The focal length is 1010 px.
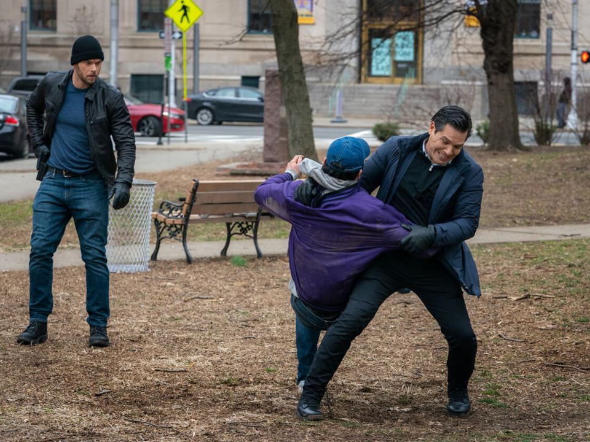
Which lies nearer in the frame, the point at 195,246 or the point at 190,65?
the point at 195,246

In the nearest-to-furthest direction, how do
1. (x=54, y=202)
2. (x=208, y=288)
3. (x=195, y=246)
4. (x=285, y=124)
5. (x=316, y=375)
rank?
(x=316, y=375)
(x=54, y=202)
(x=208, y=288)
(x=195, y=246)
(x=285, y=124)

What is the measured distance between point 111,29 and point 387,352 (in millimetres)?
30352

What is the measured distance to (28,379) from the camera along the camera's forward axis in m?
5.64

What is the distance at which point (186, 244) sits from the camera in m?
10.3

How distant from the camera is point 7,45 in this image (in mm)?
46608

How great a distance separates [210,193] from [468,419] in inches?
206

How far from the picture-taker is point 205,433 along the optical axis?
4.75 m

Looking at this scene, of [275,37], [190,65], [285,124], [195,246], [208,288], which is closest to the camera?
[208,288]

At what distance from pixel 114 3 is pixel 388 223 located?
31.8m

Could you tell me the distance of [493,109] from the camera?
1941cm

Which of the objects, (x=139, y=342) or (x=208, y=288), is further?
(x=208, y=288)

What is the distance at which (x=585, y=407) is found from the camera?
17.6 feet

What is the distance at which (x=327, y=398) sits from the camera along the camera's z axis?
17.6 feet

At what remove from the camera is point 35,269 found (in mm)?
6365

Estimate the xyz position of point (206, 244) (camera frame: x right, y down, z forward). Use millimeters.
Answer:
(-959, 257, 11000)

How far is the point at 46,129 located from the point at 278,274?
3.59m

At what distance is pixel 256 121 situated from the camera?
38333mm

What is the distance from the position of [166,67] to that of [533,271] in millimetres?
21276

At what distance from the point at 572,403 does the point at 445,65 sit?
39402 millimetres

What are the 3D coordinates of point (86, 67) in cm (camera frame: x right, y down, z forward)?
(-128, -94, 622)

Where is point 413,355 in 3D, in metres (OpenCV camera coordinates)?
(0.77, 0.87, 6.57)
